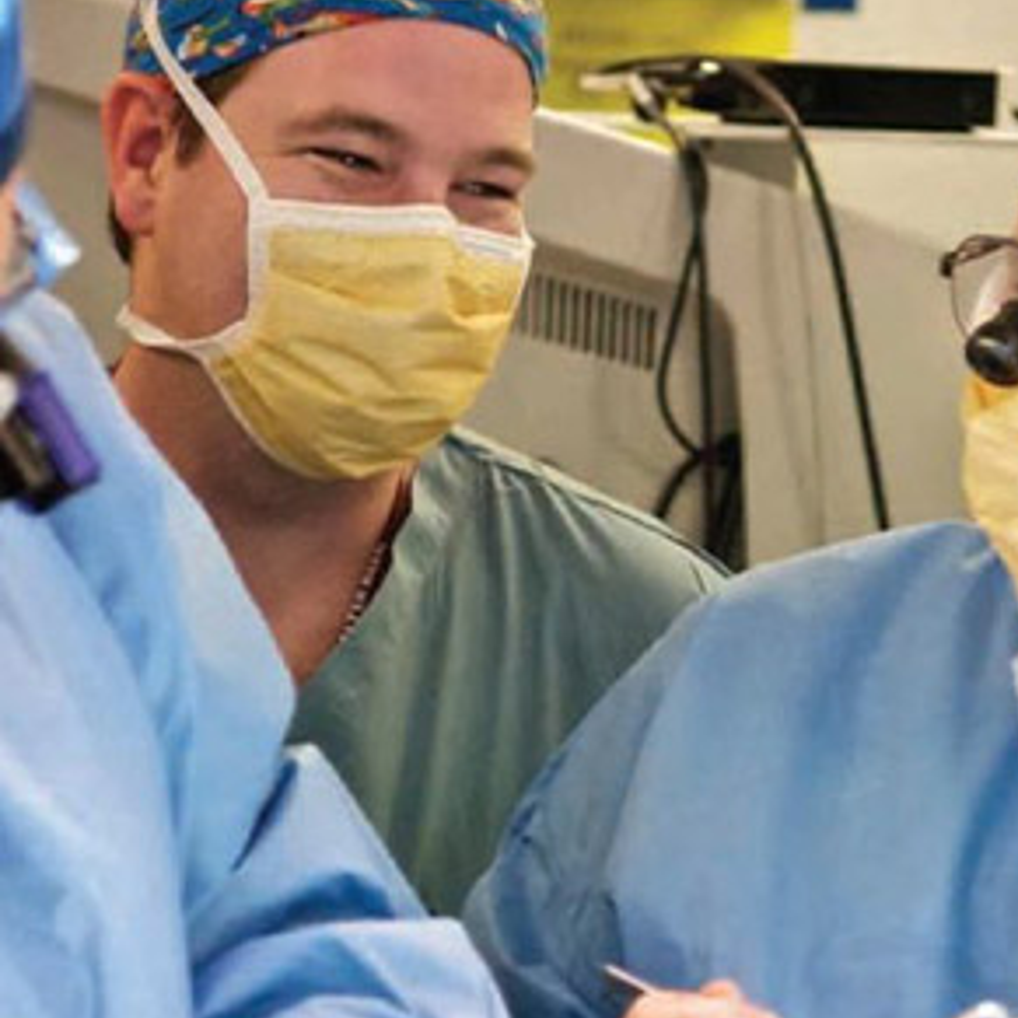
Tell me the distance from the viewpoint to the black cable seen at 792,124.
Its depth is about 3.17 m.

